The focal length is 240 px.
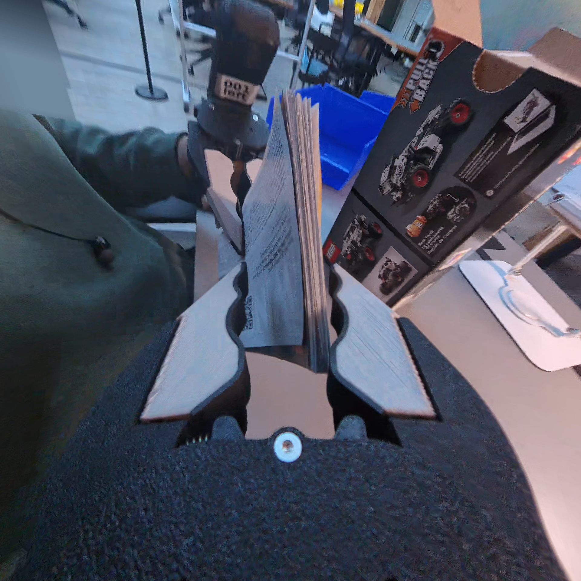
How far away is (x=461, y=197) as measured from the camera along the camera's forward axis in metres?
0.215

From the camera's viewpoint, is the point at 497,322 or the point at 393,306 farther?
the point at 497,322

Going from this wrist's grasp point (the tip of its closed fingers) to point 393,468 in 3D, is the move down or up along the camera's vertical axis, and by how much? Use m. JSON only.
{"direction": "down", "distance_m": 0.050}

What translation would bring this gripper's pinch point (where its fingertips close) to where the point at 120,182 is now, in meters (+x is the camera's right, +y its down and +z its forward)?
(-0.221, -0.126, 0.164)

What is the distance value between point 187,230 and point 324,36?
8.003 ft

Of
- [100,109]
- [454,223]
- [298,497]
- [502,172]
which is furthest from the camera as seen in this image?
[100,109]

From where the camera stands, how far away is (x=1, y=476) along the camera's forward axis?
4.85 inches

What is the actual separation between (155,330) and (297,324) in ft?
0.520

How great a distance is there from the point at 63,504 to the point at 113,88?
113.78 inches

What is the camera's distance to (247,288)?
133 millimetres

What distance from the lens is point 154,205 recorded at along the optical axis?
432 mm

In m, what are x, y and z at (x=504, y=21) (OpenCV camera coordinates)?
(3.095, -3.877, 3.519)

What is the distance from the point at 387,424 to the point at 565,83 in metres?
0.240

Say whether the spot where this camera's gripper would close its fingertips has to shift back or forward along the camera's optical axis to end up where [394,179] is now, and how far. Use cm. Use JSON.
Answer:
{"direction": "forward", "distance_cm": 10.7}

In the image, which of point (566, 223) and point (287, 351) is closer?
point (287, 351)

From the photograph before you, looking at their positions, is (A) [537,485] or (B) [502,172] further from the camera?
(A) [537,485]

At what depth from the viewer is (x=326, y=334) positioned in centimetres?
11.9

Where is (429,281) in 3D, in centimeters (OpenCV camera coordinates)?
(16.9, -1.0, 29.7)

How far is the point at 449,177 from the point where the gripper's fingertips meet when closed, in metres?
0.179

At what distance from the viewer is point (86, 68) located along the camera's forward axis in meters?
2.038

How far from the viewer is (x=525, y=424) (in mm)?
312

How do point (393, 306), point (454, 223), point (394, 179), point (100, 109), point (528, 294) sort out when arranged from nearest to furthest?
point (454, 223), point (394, 179), point (393, 306), point (528, 294), point (100, 109)

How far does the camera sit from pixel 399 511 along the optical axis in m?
0.043

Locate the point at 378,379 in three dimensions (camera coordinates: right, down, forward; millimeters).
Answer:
(26, 26, 71)

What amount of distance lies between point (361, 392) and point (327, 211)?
0.452 m

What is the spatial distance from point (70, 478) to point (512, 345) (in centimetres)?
52.8

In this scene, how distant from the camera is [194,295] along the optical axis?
0.957ft
